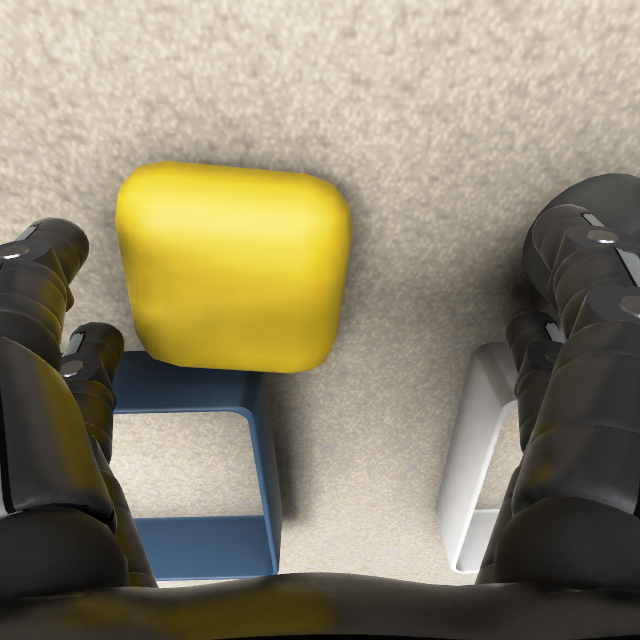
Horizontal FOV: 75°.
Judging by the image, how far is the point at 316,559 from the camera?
281 mm

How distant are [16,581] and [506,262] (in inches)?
6.31

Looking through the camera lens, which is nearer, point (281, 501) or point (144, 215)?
point (144, 215)

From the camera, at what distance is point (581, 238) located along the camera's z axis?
0.329 ft

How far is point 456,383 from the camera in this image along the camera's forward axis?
0.19m

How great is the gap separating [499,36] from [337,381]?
136 millimetres

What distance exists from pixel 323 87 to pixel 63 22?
0.238ft

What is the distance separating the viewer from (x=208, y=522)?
248mm

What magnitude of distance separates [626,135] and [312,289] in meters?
0.11

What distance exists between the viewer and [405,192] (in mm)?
142

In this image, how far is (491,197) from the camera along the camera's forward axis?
0.470 ft

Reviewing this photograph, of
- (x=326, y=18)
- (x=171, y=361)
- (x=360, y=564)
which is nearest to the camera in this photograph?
(x=326, y=18)

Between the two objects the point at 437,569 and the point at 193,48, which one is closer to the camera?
the point at 193,48

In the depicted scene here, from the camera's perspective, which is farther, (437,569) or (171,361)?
(437,569)

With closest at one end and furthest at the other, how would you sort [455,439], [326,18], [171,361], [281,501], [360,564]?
[326,18] < [171,361] < [455,439] < [281,501] < [360,564]

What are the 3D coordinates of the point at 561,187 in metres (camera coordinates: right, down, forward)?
(0.081, -0.045, 0.142)

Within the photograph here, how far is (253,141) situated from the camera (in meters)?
0.13

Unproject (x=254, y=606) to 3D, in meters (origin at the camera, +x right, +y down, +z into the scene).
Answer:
(-0.005, 0.023, 0.034)

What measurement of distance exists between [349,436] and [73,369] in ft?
0.43

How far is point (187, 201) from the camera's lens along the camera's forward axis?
4.64 inches

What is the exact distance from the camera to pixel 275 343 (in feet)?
0.47

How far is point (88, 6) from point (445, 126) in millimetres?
105

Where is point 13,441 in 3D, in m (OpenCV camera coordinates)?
(-0.038, 0.015, 0.051)
